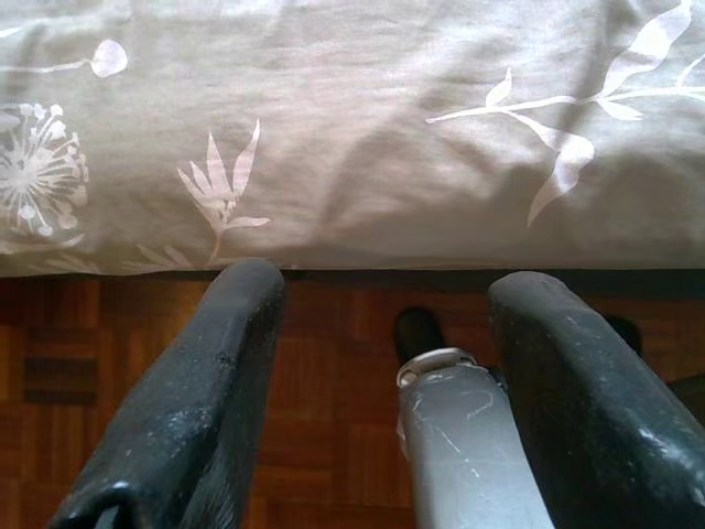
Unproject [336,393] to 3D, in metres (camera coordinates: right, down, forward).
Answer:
(-0.028, 0.202, 0.712)

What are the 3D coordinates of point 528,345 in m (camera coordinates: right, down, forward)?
(0.033, 0.015, 0.083)

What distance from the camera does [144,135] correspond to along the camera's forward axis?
0.257 metres

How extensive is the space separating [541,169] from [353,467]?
0.626 metres

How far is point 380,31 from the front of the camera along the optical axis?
9.34 inches

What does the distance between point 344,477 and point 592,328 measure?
29.12 inches

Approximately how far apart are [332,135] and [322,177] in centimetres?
2.4

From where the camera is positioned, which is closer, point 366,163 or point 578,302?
point 578,302

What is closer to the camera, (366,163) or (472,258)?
(366,163)

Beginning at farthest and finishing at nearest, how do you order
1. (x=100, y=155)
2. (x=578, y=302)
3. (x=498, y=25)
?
(x=100, y=155) → (x=498, y=25) → (x=578, y=302)

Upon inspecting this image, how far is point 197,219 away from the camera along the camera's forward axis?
0.272m

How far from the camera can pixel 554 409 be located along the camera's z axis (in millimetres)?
73

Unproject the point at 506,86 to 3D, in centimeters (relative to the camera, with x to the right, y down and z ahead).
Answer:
(8.0, -9.5, 23.0)

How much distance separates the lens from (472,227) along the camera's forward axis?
0.846 feet

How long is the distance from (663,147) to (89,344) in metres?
0.839

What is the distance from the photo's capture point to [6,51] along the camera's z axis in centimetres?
26.1

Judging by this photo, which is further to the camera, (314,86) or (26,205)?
(26,205)

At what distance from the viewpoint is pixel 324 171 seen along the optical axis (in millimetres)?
248

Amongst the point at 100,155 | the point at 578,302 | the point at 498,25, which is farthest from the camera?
the point at 100,155

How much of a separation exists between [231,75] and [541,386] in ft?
0.778

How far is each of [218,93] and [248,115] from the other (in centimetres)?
2.1

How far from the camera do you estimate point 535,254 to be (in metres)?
0.274

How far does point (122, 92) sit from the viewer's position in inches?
10.05
